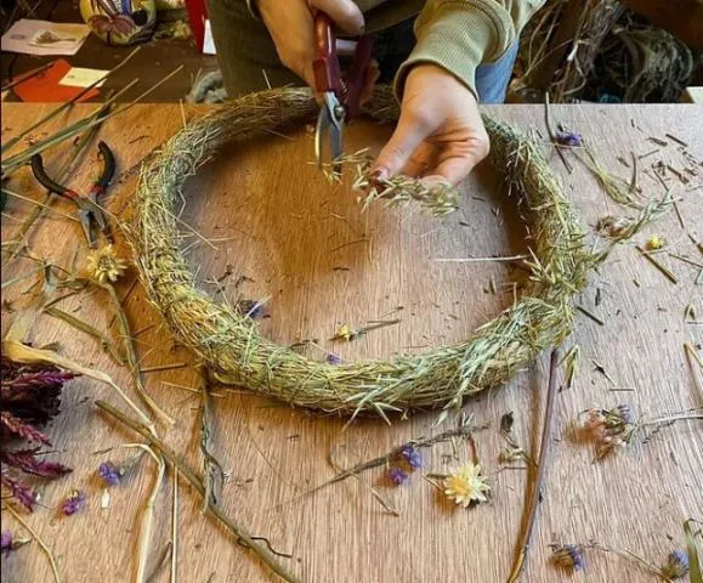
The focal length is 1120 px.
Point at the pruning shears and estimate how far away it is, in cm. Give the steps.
Pixel: (336, 88)
Edges: (330, 18), (335, 171)
Span in pixels = √((335 - 330)² + (171 - 18)²) = 153 px
True span ≈ 16.4 cm
Distance = focal length × true span / span in pixels = 1120 × 16.4 / 153 = 120.1 cm
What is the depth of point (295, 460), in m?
1.078
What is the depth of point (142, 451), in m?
1.086
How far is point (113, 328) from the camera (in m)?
1.172
